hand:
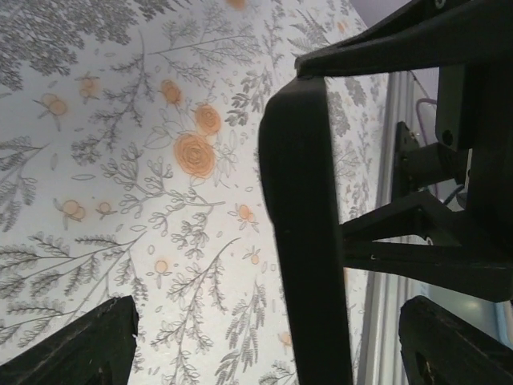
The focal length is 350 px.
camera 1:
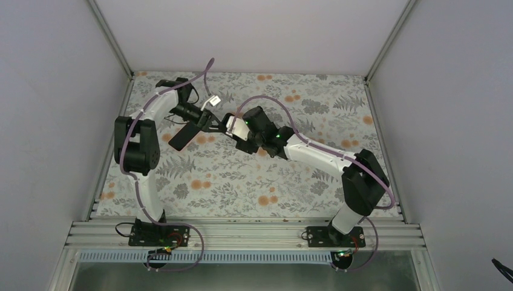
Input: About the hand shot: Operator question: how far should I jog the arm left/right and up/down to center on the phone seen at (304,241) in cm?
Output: 0.6 centimeters right and 3.7 centimeters up
